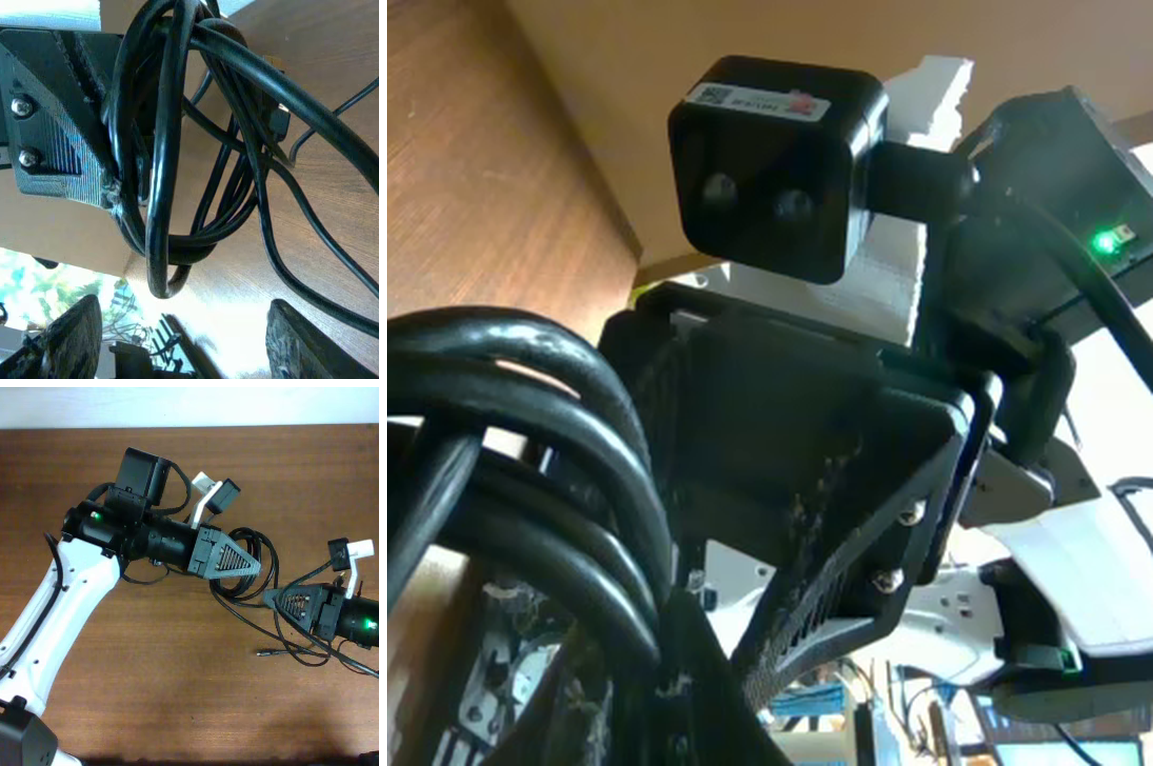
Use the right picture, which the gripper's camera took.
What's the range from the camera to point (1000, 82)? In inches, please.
About 29.8 inches
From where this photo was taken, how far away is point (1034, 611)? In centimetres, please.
About 46.1 centimetres
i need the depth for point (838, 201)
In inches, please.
About 6.1 inches
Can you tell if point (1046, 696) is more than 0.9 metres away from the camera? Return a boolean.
False
